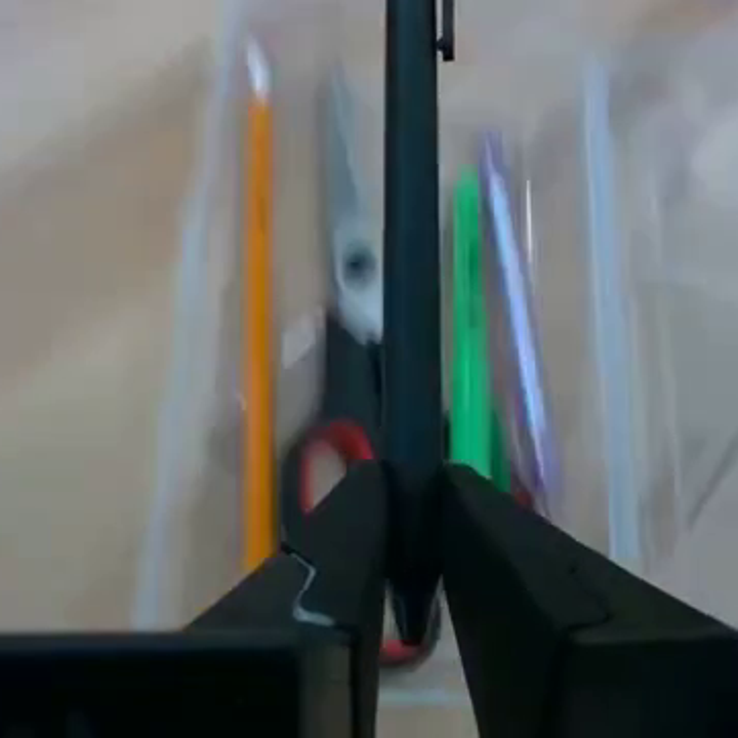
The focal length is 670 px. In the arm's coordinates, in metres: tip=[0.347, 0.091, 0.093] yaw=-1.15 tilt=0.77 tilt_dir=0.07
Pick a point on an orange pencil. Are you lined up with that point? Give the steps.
Orange pencil: at (257, 495)
Going straight down, the gripper lands at: (413, 491)
Gap right in the picture ≈ -0.012 m
Gap up in the picture ≈ 0.014 m
Picture right, in the arm's axes = (cos(yaw), sin(yaw)) = (cos(-1.15), sin(-1.15)) = (0.408, -0.913)
Picture up, in the arm's axes = (-sin(yaw), cos(yaw)) = (0.913, 0.408)
Move = gap right × picture right + gap up × picture up = -0.012 × (0.408, -0.913) + 0.014 × (0.913, 0.408) = (0.008, 0.017) m
Goal = tip + move = (0.347, 0.091) + (0.008, 0.017) = (0.355, 0.108) m
Length of the move = √(0.008² + 0.017²) = 0.019 m
Lined up (within 0.02 m)? 0.019 < 0.02, so yes
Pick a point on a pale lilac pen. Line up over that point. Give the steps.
Pale lilac pen: at (531, 433)
Going straight down, the gripper lands at: (413, 491)
Gap right in the picture ≈ 0.075 m
Gap up in the picture ≈ 0.039 m
Picture right, in the arm's axes = (cos(yaw), sin(yaw)) = (cos(-1.15), sin(-1.15)) = (0.408, -0.913)
Picture up, in the arm's axes = (-sin(yaw), cos(yaw)) = (0.913, 0.408)
Move = gap right × picture right + gap up × picture up = 0.075 × (0.408, -0.913) + 0.039 × (0.913, 0.408) = (0.066, -0.053) m
Goal = tip + move = (0.347, 0.091) + (0.066, -0.053) = (0.413, 0.038) m
Length of the move = √(0.066² + (-0.053)²) = 0.085 m
Lined up to begin with (within 0.02 m)? 0.085 ≥ 0.02, so no
